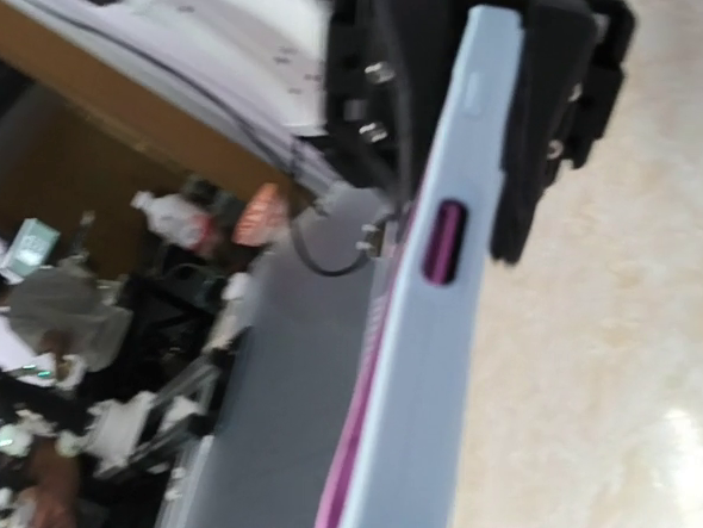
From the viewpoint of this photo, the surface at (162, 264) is 3.4 m away.
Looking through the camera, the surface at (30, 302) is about 2.7 m away.
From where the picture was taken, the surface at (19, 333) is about 2.6 m away.
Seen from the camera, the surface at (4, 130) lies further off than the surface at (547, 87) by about 4.6 m.
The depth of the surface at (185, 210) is 1.0 m.
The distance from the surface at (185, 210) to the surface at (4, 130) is 4.8 m.
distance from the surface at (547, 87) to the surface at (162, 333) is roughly 3.4 m
